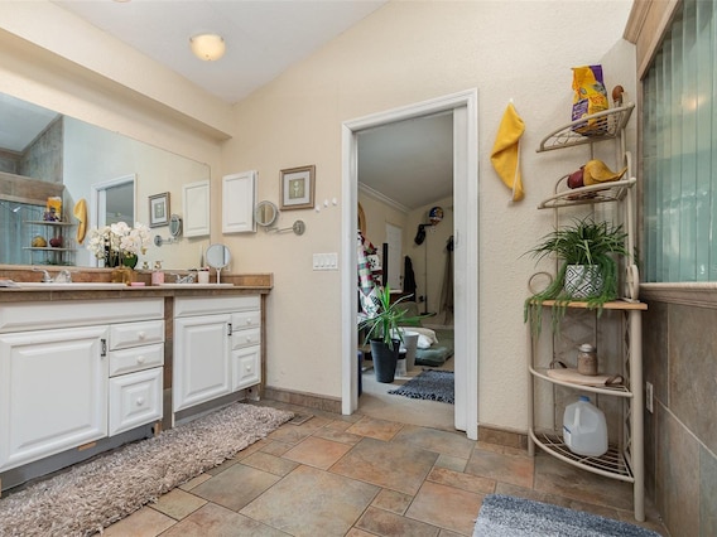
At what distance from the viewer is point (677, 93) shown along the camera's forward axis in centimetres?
131

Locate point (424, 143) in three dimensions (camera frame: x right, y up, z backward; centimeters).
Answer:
(73, 138, -388)

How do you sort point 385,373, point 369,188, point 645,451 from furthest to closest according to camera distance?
1. point 369,188
2. point 385,373
3. point 645,451

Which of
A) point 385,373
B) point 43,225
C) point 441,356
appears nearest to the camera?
point 43,225

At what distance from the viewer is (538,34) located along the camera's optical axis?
6.28 ft

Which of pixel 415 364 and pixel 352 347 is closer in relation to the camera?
pixel 352 347

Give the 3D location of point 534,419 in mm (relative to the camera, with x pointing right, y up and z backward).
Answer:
(946, -812, -1908)

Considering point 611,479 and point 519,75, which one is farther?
point 519,75

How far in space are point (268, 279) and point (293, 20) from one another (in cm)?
179

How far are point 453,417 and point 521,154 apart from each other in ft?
5.52

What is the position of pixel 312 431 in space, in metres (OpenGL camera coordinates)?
(-0.28, -0.99, -2.12)

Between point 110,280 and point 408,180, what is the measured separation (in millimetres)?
3903

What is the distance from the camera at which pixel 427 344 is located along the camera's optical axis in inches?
158

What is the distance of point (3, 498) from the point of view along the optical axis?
54.3 inches

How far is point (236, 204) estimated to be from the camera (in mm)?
2911

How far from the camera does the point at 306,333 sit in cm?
259

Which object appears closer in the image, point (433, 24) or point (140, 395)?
point (140, 395)

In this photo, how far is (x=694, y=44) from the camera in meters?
1.17

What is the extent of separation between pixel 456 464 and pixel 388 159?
3.39m

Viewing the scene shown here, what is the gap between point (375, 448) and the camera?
6.30 ft

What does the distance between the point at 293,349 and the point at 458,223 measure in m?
1.49

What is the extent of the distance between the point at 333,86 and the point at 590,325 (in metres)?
2.21

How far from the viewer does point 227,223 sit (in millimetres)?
2951
